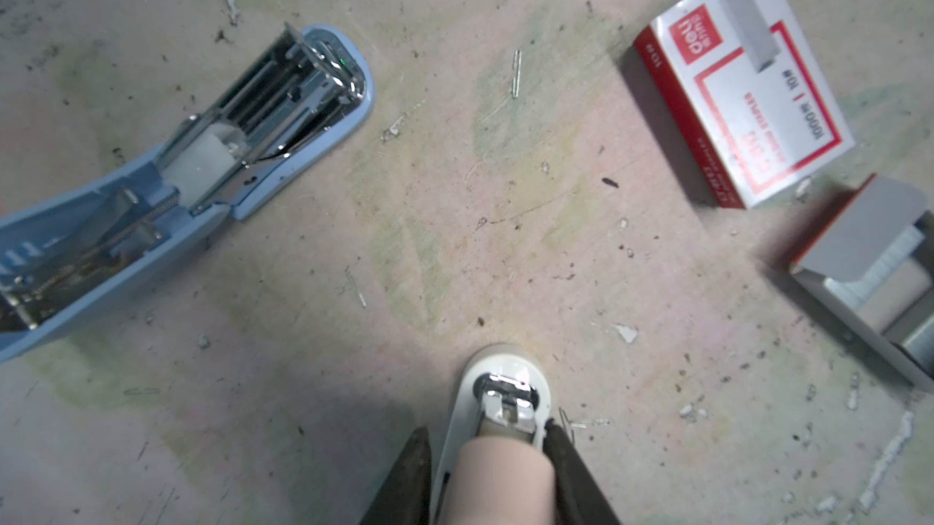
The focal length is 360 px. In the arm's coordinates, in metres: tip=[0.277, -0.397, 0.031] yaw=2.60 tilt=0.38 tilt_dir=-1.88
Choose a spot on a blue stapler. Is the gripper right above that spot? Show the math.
Blue stapler: at (78, 249)
Where the gripper would land: (485, 411)
Gap right in the picture ≈ -0.107 m
Gap up in the picture ≈ 0.048 m
Picture right, in the arm's axes = (cos(yaw), sin(yaw)) = (cos(2.60), sin(2.60)) = (-0.857, 0.516)
Picture up, in the arm's axes = (-sin(yaw), cos(yaw)) = (-0.516, -0.857)
Move = gap right · picture right + gap up · picture up = -0.107 · (-0.857, 0.516) + 0.048 · (-0.516, -0.857) = (0.067, -0.096) m
Goal = tip + move = (0.277, -0.397) + (0.067, -0.096) = (0.344, -0.493) m
Length of the move = √(0.067² + (-0.096)²) = 0.117 m
Lined up (within 0.02 m)? 0.117 ≥ 0.02, so no
